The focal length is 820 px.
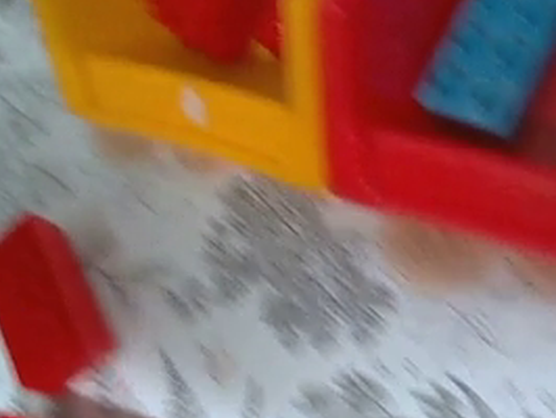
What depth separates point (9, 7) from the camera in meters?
0.412

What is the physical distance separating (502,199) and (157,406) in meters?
0.152

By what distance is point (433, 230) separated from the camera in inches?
10.89

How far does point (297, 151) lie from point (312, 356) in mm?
71

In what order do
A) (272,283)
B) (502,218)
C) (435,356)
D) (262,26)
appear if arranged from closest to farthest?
1. (502,218)
2. (435,356)
3. (272,283)
4. (262,26)

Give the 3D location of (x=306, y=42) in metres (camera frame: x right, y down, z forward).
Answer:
(0.009, -0.047, 0.239)

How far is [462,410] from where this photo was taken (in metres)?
0.252

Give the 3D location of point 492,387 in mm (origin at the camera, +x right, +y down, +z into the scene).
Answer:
(68, 57, 250)

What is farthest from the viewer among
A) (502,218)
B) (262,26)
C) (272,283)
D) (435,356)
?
(262,26)

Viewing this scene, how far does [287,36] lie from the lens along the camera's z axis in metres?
0.242

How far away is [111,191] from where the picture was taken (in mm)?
347

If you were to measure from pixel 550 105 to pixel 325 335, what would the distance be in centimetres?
10.9

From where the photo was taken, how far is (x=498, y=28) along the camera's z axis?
265 millimetres

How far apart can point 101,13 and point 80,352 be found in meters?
0.123

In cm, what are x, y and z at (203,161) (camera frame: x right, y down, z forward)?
(-2.8, -1.8, 33.1)

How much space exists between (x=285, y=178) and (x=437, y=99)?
57mm

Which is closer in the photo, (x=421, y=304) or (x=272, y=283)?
(x=421, y=304)

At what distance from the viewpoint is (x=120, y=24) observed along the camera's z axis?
0.321 m

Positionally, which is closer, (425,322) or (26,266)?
(425,322)

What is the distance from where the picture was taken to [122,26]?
1.056ft

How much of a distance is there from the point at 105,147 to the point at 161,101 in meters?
0.068

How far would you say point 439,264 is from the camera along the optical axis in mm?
272

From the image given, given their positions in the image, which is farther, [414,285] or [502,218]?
[414,285]
